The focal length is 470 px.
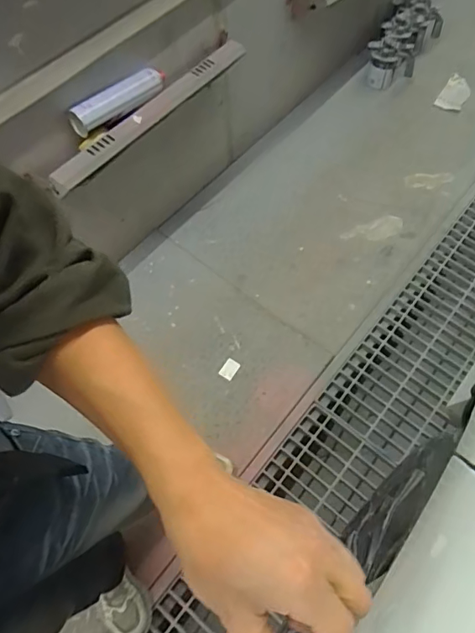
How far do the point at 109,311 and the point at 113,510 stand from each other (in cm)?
46.7

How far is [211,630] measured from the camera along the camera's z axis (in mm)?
1124

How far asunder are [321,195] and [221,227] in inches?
14.72

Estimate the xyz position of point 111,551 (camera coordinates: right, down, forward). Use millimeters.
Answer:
(-271, 522, 1076)

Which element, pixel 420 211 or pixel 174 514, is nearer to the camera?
pixel 174 514

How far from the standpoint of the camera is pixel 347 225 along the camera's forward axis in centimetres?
161.7

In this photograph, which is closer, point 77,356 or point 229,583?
point 229,583

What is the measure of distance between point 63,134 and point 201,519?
107.6 centimetres

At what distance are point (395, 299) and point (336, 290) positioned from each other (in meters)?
0.193

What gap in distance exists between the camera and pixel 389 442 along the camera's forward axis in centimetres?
127.2

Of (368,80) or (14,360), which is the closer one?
(14,360)

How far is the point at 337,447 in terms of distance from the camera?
1268mm

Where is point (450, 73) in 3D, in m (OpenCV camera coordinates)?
(0.879, -0.993, 1.821)

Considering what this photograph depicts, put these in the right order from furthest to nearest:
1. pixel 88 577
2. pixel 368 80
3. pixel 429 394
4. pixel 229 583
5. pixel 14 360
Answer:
pixel 368 80
pixel 429 394
pixel 88 577
pixel 14 360
pixel 229 583

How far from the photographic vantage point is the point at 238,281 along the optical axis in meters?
1.536

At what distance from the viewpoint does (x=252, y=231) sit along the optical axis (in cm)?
164.7

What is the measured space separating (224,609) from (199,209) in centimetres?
153.6

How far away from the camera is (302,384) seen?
4.352 feet

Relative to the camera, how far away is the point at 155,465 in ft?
0.946

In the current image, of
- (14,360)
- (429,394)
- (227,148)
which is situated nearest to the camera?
(14,360)

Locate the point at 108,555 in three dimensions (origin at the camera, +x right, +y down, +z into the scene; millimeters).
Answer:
(-275, 526, 1071)

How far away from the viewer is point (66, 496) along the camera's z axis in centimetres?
58.4

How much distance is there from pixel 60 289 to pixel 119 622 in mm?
1052
